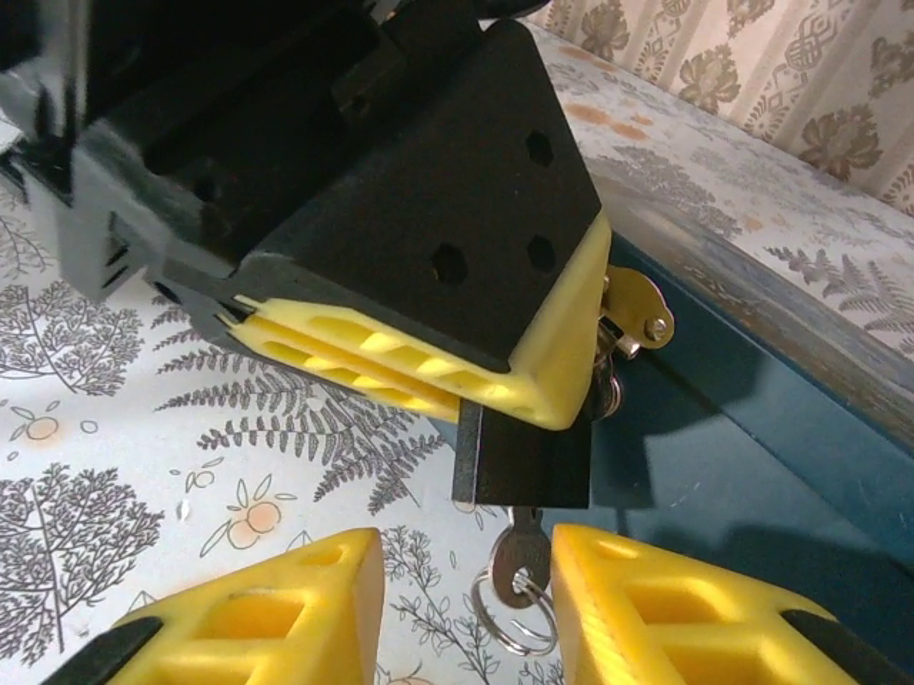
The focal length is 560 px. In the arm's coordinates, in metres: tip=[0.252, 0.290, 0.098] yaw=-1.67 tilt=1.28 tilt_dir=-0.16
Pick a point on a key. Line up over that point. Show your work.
Key: at (523, 548)
Spot straight below the gripper: below the image
Error right in the image ≈ 0.014 m
Error up in the image ≈ 0.008 m
Image right, in the arm's axes = (cos(yaw), sin(yaw)) = (cos(-1.67), sin(-1.67)) = (-0.099, -0.995)
Image up, in the arm's axes = (-sin(yaw), cos(yaw)) = (0.995, -0.099)
Move = error right × image right + error up × image up = 0.014 × (-0.099, -0.995) + 0.008 × (0.995, -0.099) = (0.007, -0.015) m
Target = tip + move = (0.252, 0.290) + (0.007, -0.015) = (0.259, 0.275) m
Distance to move = √(0.007² + (-0.015)²) = 0.017 m
Lined up already (within 0.02 m)? 0.017 < 0.02, so yes
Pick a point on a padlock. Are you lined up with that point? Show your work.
Padlock: at (523, 460)
Spot straight below the gripper: below the image
Error right in the image ≈ 0.010 m
Error up in the image ≈ 0.018 m
Image right, in the arm's axes = (cos(yaw), sin(yaw)) = (cos(-1.67), sin(-1.67)) = (-0.099, -0.995)
Image up, in the arm's axes = (-sin(yaw), cos(yaw)) = (0.995, -0.099)
Move = error right × image right + error up × image up = 0.010 × (-0.099, -0.995) + 0.018 × (0.995, -0.099) = (0.017, -0.012) m
Target = tip + move = (0.252, 0.290) + (0.017, -0.012) = (0.269, 0.278) m
Distance to move = √(0.017² + (-0.012)²) = 0.021 m
Lined up (within 0.02 m)? 0.021 ≥ 0.02, so no
